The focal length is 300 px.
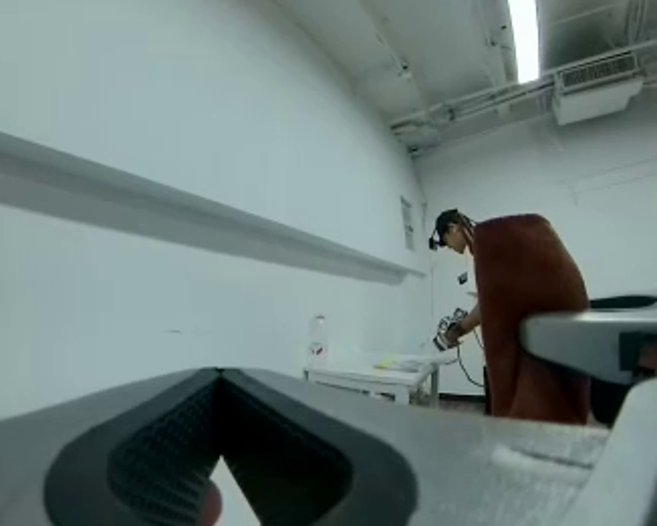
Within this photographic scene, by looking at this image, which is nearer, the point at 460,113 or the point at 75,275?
the point at 75,275

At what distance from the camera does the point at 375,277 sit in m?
2.619

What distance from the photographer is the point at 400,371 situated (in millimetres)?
1589

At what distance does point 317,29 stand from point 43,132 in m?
2.068

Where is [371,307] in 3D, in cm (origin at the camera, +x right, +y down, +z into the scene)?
(34.0, 34.4, 249.8)

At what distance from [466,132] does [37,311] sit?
4.220 m

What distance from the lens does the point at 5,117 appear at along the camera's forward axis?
16.15 inches

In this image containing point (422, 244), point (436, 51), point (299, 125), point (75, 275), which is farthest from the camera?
point (422, 244)

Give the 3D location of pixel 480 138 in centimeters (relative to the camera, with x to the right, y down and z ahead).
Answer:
(188.0, -139.0, 353.3)

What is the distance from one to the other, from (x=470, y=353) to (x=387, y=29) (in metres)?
3.178

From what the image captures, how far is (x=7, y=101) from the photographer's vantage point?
1.338ft

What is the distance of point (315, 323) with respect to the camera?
1752mm

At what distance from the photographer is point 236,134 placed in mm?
1170

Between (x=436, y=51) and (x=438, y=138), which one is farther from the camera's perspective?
(x=438, y=138)

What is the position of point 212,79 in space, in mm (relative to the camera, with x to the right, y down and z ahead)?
(-444, -778, 1070)

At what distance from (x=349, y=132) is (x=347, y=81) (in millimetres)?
578

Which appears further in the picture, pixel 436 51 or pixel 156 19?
pixel 436 51

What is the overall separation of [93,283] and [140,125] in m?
0.540

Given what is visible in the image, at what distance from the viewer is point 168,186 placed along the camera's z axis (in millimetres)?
863

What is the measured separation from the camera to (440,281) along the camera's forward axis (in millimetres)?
3608

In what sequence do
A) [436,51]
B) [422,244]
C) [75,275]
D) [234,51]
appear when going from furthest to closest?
[422,244] → [436,51] → [234,51] → [75,275]

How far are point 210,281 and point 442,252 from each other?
120.16 inches

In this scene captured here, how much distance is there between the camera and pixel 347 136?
2169mm
